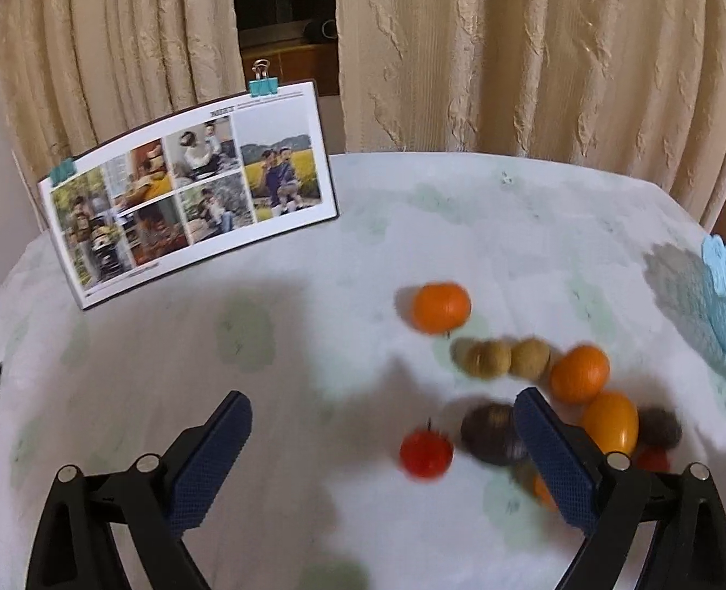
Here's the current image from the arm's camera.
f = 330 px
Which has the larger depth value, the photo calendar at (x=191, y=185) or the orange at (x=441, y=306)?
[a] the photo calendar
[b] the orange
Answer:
a
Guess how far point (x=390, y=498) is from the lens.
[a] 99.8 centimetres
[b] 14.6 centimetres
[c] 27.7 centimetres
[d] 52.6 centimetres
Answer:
b
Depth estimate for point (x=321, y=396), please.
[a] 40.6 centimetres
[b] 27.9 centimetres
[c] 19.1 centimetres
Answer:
c
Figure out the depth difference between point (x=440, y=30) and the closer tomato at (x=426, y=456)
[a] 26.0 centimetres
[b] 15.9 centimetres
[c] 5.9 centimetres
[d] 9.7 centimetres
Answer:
a
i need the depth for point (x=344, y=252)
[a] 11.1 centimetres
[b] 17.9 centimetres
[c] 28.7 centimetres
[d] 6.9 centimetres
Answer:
c
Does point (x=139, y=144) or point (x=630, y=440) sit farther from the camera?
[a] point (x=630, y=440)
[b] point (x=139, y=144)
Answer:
b
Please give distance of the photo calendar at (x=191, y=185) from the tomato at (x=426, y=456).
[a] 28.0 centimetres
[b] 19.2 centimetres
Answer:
a
